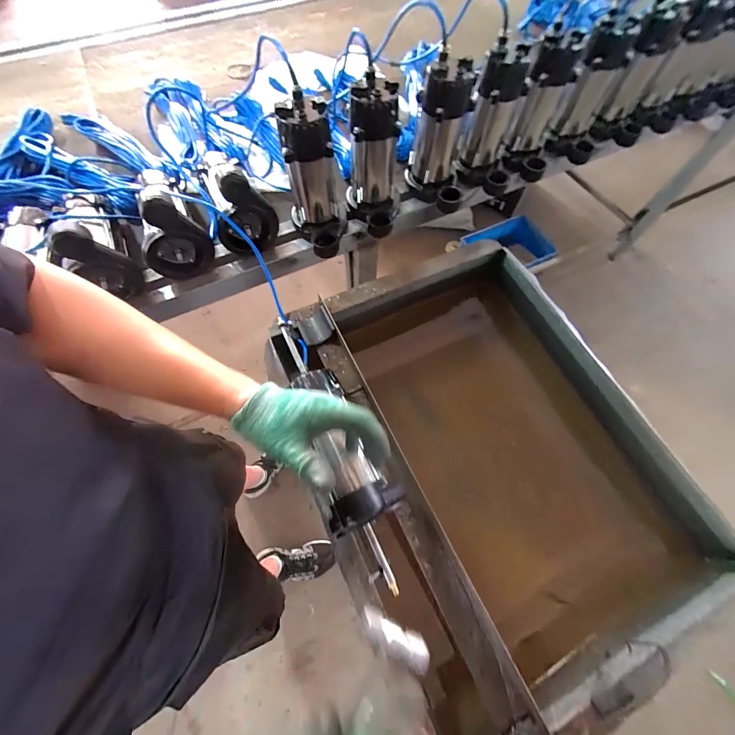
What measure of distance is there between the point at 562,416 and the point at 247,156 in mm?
1026

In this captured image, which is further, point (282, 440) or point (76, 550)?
point (282, 440)

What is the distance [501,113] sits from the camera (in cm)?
68.2

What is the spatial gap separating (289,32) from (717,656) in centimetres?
277.7

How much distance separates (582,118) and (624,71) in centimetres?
10.1

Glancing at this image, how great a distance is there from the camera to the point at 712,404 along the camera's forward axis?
1.491 metres

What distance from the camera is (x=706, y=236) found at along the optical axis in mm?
1637

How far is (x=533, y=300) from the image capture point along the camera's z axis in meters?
0.726

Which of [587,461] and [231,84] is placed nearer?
[587,461]

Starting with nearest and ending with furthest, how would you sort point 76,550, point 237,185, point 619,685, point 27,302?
point 76,550 < point 27,302 < point 619,685 < point 237,185

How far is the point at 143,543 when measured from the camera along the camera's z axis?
0.954 ft

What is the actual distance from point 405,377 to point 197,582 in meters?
0.603

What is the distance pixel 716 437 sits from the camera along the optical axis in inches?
56.40

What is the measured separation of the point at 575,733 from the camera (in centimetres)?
41.3

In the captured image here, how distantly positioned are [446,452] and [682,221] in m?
1.949

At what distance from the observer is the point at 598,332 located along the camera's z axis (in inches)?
73.69

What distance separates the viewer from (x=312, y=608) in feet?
3.831

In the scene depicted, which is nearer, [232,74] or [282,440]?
[282,440]

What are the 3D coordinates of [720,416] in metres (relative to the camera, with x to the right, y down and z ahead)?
(1.592, 0.223, 1.453)

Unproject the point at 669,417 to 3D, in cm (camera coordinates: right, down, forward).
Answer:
(146.4, 24.2, 156.4)

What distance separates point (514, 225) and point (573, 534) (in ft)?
4.833

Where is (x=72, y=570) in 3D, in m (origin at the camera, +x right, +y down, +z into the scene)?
(-0.198, 0.136, 0.216)

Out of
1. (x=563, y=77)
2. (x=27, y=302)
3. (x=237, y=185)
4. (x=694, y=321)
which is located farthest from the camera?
(x=694, y=321)
